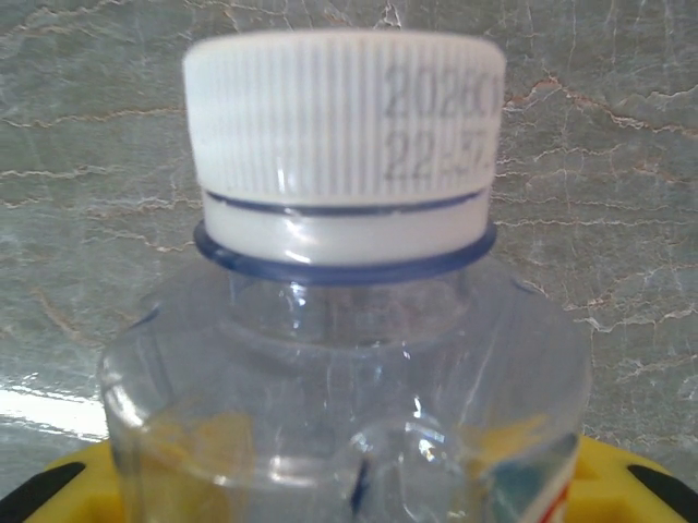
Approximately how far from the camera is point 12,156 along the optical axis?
0.480 ft

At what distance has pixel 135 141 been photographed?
14.9 centimetres

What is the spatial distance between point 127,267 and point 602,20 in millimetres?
198

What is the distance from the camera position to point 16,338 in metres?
0.16

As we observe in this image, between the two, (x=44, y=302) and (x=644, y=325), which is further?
(x=644, y=325)

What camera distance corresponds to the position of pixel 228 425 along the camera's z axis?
0.252 feet

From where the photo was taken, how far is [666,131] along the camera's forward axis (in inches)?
6.54

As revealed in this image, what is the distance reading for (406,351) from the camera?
0.579 feet

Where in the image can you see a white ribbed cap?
(345,131)

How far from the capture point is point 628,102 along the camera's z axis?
16.3cm

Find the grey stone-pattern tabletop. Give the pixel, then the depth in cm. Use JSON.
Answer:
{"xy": [611, 163], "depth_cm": 16.6}

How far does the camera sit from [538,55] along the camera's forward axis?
0.16m

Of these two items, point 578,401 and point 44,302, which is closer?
point 44,302

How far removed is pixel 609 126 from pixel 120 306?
19.9 centimetres

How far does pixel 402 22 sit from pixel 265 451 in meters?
0.14

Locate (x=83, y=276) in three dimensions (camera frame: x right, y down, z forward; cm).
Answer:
(-9.9, 0.7, 15.5)

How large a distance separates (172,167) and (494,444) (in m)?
0.14

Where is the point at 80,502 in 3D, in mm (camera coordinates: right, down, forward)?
(-35, 32, 54)
